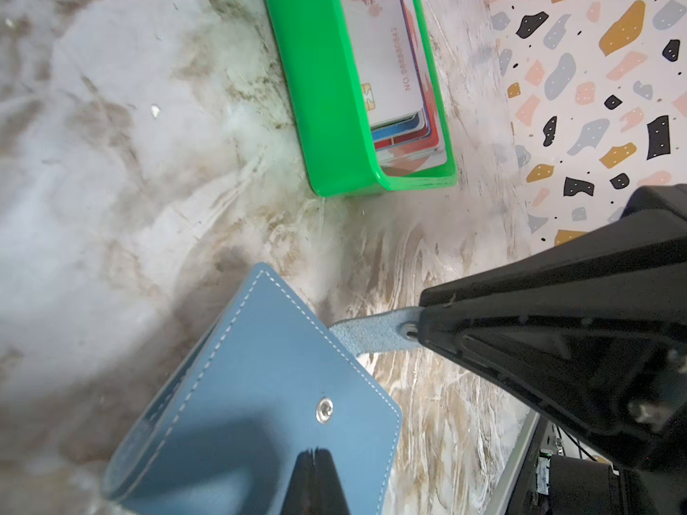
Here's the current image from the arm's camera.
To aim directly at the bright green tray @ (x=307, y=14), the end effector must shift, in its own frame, up.
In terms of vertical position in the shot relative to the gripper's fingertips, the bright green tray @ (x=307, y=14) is further up.
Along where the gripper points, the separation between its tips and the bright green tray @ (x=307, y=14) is 3.8 in.
